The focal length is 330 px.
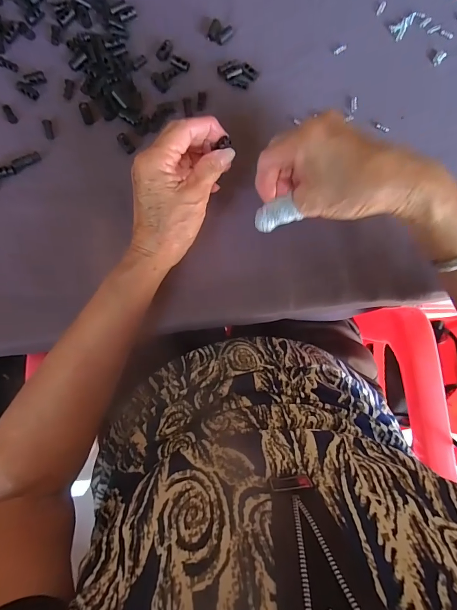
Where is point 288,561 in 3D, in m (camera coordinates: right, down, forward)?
(0.030, 0.126, 0.164)

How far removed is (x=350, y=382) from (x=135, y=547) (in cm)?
24.5

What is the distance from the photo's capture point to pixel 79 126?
322mm

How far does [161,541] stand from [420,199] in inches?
10.42

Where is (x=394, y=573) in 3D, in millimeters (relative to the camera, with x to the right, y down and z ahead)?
(79, 128, 159)

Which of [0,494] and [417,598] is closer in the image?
[417,598]

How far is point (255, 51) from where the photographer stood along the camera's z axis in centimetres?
34.3

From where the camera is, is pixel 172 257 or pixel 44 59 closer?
pixel 172 257

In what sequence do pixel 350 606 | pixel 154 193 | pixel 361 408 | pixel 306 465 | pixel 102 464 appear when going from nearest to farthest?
pixel 350 606, pixel 306 465, pixel 154 193, pixel 361 408, pixel 102 464

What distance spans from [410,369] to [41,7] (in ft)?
1.75

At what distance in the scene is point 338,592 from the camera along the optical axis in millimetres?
152

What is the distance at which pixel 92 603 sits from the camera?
16.6 centimetres

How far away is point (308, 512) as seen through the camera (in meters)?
0.19

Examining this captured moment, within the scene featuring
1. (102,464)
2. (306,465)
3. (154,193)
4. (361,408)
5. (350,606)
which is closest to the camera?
(350,606)

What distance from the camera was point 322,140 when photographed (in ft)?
0.78

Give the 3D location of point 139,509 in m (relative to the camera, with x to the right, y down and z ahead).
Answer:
(-0.055, 0.127, 0.207)

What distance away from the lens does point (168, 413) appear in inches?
11.88

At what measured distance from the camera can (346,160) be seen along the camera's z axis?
0.762 feet

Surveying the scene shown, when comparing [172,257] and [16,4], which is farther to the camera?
[16,4]

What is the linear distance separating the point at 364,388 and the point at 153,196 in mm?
285

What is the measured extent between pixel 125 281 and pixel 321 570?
221 millimetres

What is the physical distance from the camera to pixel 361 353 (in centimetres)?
44.1

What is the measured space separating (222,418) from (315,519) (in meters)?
0.11
